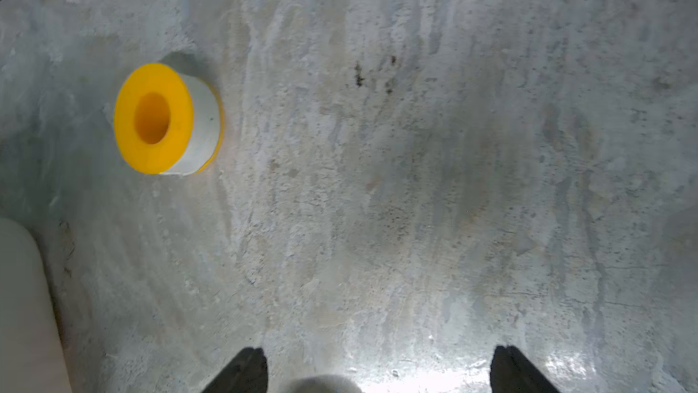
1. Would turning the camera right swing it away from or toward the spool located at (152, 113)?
away from
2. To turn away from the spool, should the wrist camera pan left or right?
right
